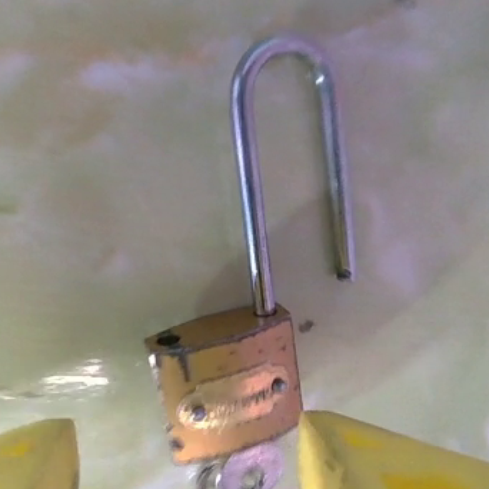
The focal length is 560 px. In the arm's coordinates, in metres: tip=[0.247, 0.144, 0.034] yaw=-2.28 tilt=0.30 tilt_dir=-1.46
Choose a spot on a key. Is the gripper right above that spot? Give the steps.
Key: pixel (248, 469)
Going straight down, the gripper lands at: (171, 399)
Error right in the image ≈ 0.021 m
Error up in the image ≈ -0.029 m
Image right, in the arm's axes = (cos(yaw), sin(yaw)) = (cos(-2.28), sin(-2.28)) = (-0.651, -0.759)
Image up, in the arm's axes = (-sin(yaw), cos(yaw)) = (0.759, -0.651)
Move = error right × image right + error up × image up = 0.021 × (-0.651, -0.759) + (-0.029) × (0.759, -0.651) = (-0.036, 0.003) m
Goal = tip + move = (0.247, 0.144) + (-0.036, 0.003) = (0.211, 0.147) m
Distance to move = √((-0.036)² + 0.003²) = 0.036 m
Lined up (within 0.02 m)? 0.036 ≥ 0.02, so no
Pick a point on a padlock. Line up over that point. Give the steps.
Padlock: pixel (228, 381)
Going straight down, the gripper lands at: (171, 399)
Error right in the image ≈ 0.011 m
Error up in the image ≈ 0.003 m
Image right, in the arm's axes = (cos(yaw), sin(yaw)) = (cos(-2.28), sin(-2.28)) = (-0.651, -0.759)
Image up, in the arm's axes = (-sin(yaw), cos(yaw)) = (0.759, -0.651)
Move = error right × image right + error up × image up = 0.011 × (-0.651, -0.759) + 0.003 × (0.759, -0.651) = (-0.005, -0.010) m
Goal = tip + move = (0.247, 0.144) + (-0.005, -0.010) = (0.242, 0.134) m
Distance to move = √((-0.005)² + (-0.010)²) = 0.011 m
Lined up to begin with (within 0.02 m)? 0.011 < 0.02, so yes
